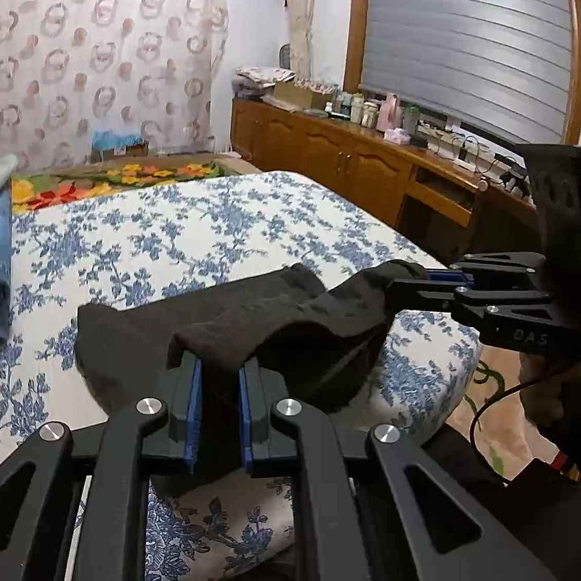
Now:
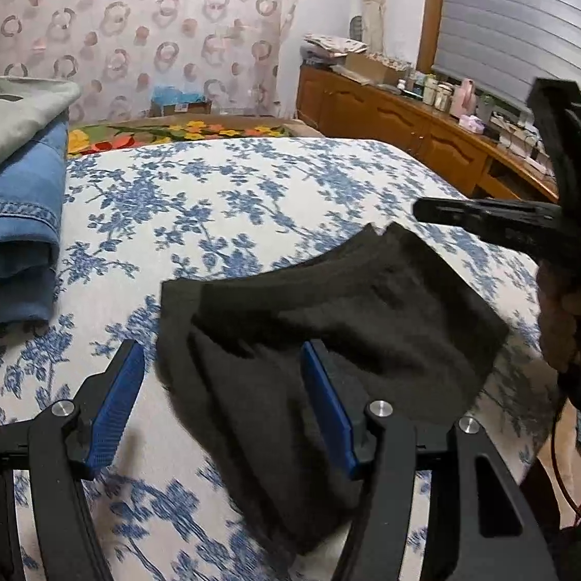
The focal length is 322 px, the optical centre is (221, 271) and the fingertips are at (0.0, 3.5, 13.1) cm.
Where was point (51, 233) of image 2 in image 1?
[4, 278]
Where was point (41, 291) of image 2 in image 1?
[0, 318]
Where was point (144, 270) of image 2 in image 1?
[70, 300]
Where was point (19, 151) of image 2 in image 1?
out of view
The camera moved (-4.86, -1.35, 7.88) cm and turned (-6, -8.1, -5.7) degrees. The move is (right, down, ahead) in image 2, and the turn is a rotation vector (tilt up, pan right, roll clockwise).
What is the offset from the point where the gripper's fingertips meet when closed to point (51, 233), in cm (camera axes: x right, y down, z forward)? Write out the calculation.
In image 1: (4, 278)
Lens distortion: too large to triangulate
Depth by eye ~ 15.8 cm
Right of the camera ~ -9.4 cm
Down from the camera ~ -2.1 cm
From the fingertips = (right, down, depth) - fingertips = (-9.4, -2.1, 15.8) - (0.0, 3.5, 13.1) = (-9.4, -5.6, 2.7) cm
Would the fingertips close on that exact spot? no
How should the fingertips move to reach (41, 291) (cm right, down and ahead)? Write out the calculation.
In image 1: (0, 318)
Lens distortion: too large to triangulate
Depth by eye ~ 16.8 cm
Right of the camera ~ -10.6 cm
Down from the camera ~ 1.2 cm
From the fingertips = (right, down, depth) - fingertips = (-10.6, 1.2, 16.8) - (0.0, 3.5, 13.1) = (-10.6, -2.3, 3.7) cm
Would the fingertips close on that exact spot? no
